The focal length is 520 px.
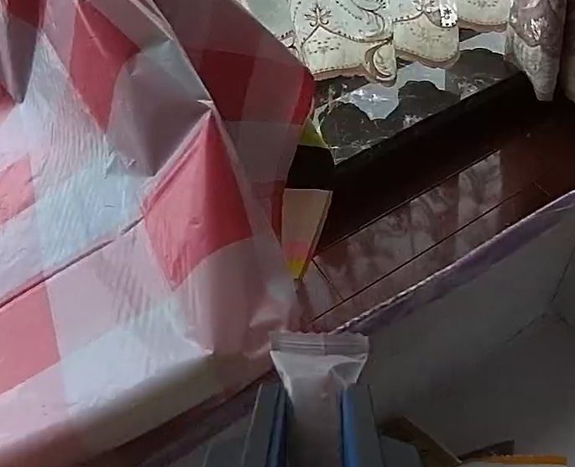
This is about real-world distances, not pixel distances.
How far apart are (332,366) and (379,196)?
97.1cm

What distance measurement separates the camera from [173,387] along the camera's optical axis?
17.5 centimetres

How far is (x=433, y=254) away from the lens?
961 mm

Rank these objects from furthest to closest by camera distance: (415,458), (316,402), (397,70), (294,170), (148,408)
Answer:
(397,70) → (294,170) → (148,408) → (316,402) → (415,458)

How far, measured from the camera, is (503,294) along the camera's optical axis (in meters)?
0.244

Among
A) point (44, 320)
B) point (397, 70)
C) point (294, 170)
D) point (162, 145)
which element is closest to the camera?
point (44, 320)

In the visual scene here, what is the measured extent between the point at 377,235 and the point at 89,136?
2.654ft

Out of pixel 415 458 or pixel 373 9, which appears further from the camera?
pixel 373 9

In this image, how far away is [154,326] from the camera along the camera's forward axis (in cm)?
19.0

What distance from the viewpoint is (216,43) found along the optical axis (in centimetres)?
36.0

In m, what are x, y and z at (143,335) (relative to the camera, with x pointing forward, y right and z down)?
(0.188, -0.055, 0.038)

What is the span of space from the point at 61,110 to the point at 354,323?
0.209 metres

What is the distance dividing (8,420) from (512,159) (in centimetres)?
109.6

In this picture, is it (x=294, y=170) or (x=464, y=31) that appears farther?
(x=464, y=31)

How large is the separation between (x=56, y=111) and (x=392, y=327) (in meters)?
0.227

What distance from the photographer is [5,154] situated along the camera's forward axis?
11.95 inches

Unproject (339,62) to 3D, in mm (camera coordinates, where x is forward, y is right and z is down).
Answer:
(996, 101, -344)

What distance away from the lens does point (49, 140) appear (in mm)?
286

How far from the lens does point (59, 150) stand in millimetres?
278

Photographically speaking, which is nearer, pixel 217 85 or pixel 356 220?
pixel 217 85

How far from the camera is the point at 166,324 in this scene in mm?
189

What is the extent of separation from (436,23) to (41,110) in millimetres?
864

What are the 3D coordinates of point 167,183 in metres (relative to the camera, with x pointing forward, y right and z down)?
(0.221, -0.052, -0.022)
